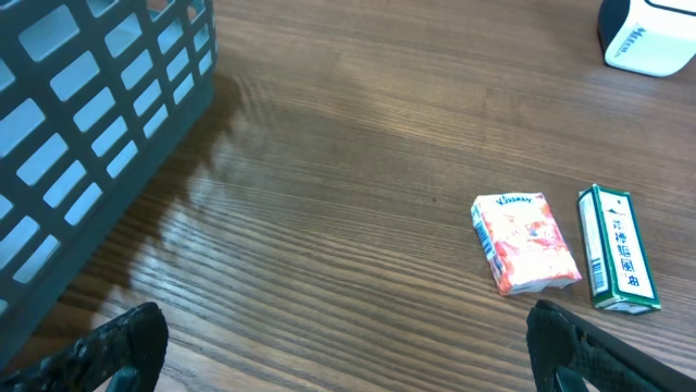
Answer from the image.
1. How wide do my fingers need to spread to hold the soft packet at column 523, row 242? Report lengths in cm. Roughly is fine.
6 centimetres
2. From where this photo was taken, how far away is the green box at column 616, row 261? Report lengths in cm. Roughly is fine.
25 centimetres
